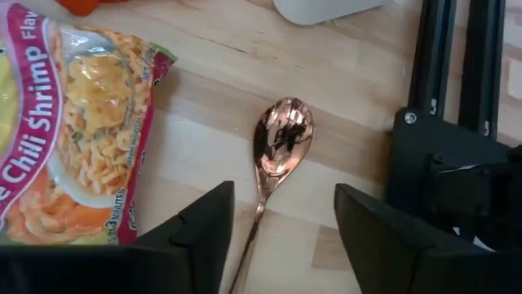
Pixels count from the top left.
Q1. Which way, right or left in the camera's view, would the noodle packet at (73, 130) move if kicked on the side turned away from the copper spoon at (273, 163)?
A: right
B: left
A1. A

Q2. Along the camera's left-right direction, which way would the noodle packet at (73, 130) have to move to get farther from the copper spoon at (273, 163): left or right?
A: right
B: left
A2. B

